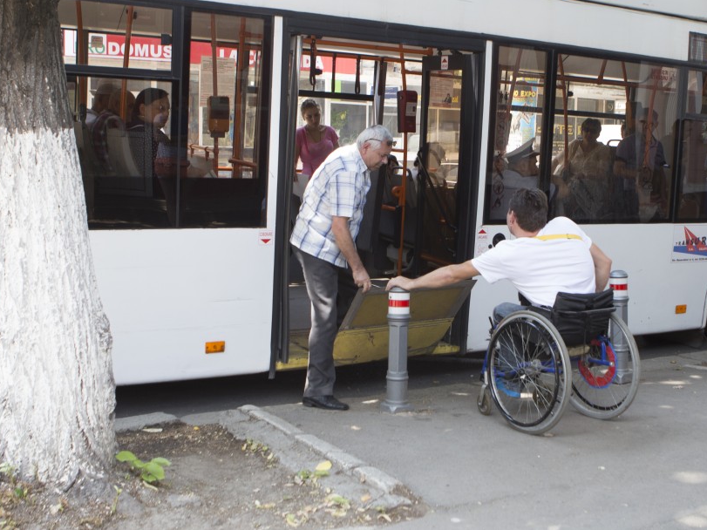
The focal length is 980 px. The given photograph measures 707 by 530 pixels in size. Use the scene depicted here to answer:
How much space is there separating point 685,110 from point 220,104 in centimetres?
426

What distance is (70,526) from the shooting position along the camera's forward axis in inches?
163

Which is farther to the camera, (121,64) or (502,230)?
(502,230)

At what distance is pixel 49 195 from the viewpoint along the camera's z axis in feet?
14.4

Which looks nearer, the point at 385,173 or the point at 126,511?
the point at 126,511

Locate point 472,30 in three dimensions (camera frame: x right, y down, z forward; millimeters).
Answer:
(837, -1659, 6932)

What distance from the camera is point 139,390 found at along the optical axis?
23.3 ft

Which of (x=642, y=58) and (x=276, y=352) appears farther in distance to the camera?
(x=642, y=58)

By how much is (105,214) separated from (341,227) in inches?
54.9

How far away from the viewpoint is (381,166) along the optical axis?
8224 mm

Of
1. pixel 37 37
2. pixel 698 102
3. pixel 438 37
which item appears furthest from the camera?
pixel 698 102

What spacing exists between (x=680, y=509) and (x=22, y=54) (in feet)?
12.2

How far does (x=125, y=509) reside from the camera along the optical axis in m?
4.34

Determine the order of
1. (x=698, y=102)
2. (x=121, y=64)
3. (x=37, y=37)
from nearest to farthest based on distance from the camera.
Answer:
(x=37, y=37)
(x=121, y=64)
(x=698, y=102)

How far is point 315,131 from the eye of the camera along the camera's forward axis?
10.0 metres

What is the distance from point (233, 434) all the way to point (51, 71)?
2.30 meters

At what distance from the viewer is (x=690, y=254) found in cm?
845

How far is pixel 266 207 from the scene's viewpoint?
6236mm

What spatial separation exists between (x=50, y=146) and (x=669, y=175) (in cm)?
557

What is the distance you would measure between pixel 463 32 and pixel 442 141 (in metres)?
0.99

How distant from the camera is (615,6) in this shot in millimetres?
7683

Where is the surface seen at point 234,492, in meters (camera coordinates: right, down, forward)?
(-0.58, 1.10, 4.75)

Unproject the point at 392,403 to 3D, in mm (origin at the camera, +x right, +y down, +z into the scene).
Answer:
(254, 896, 6372)
